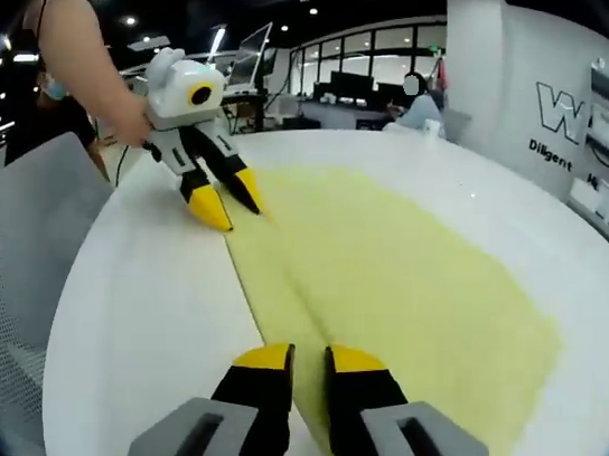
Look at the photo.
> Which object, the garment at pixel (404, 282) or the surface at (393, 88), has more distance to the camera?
surface at (393, 88)
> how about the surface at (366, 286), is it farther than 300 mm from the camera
no
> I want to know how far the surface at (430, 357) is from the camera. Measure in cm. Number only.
11.0
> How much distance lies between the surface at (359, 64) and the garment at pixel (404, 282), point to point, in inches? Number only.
204.2
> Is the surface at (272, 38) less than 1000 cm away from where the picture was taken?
yes
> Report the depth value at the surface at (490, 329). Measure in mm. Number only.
118
